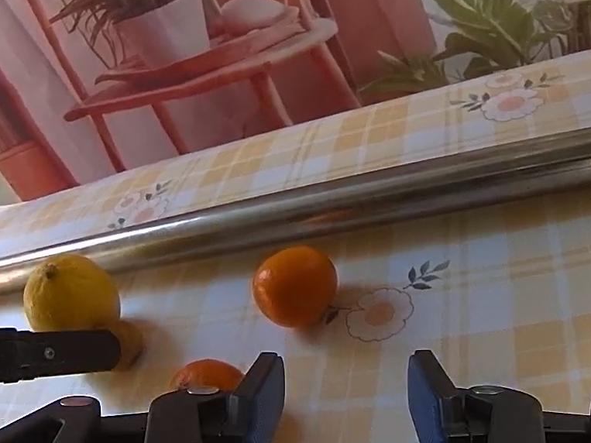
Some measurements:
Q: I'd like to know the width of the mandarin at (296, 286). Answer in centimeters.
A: Best guess: 3.8 cm.
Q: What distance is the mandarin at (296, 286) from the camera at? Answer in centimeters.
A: The depth is 25.4 cm.
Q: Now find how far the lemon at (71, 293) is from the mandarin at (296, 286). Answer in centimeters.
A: Close to 12.5 cm.
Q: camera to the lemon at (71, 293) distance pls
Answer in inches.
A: Maybe 11.0 in.
